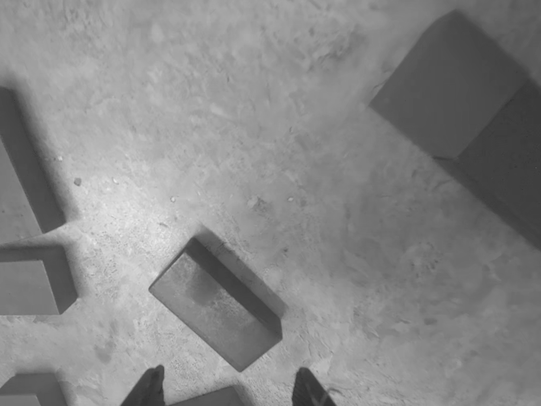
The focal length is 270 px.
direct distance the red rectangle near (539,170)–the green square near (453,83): 1.6 inches.
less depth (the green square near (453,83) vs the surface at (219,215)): The green square near (453,83).
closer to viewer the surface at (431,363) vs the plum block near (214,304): The plum block near (214,304).
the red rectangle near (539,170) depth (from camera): 4.3 inches.
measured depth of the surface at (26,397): 5.2 inches.
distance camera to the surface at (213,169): 4.8 inches.
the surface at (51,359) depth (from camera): 5.6 inches.
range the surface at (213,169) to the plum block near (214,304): 2.3 inches.
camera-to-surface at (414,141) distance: 4.3 inches.
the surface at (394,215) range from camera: 5.0 inches.
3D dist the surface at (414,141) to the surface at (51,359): 8.6 inches.
